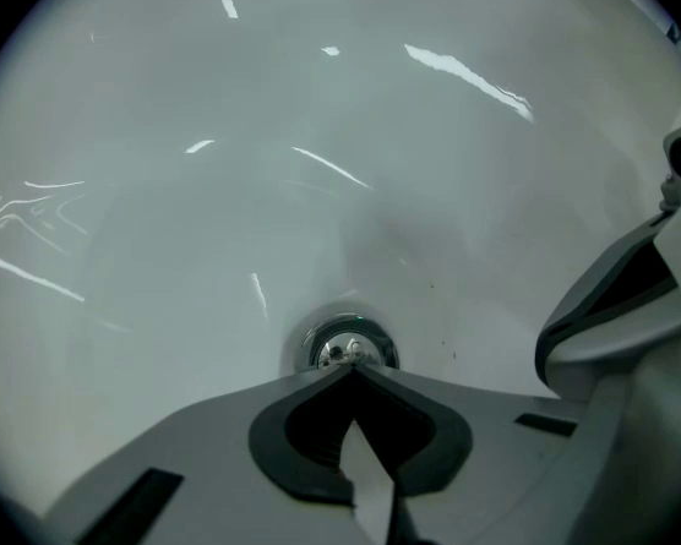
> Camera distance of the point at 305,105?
about 11.9 cm
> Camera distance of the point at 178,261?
about 10.8 cm
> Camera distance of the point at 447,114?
about 12.4 cm
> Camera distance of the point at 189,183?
about 11.3 cm
